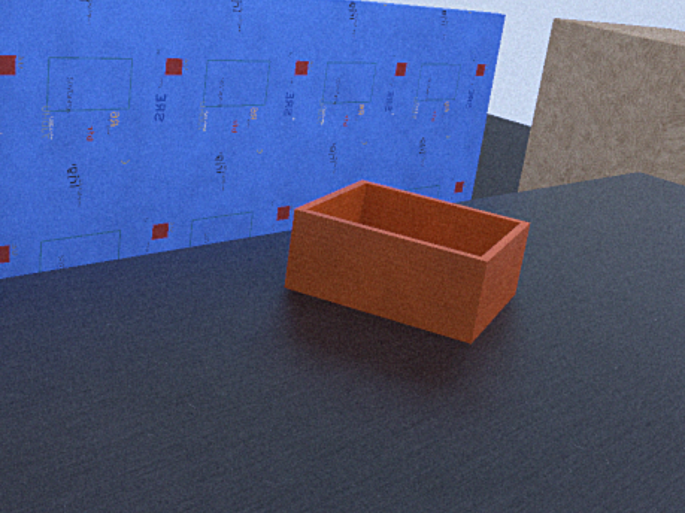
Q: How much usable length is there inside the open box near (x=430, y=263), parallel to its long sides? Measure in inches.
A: about 6.3 in
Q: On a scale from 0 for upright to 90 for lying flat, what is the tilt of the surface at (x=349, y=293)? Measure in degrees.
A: about 0°
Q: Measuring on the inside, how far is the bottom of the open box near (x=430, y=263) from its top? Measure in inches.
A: about 2.6 in
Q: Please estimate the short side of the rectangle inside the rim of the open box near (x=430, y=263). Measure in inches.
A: about 5.1 in
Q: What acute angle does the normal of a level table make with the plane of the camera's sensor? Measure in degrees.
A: about 19°
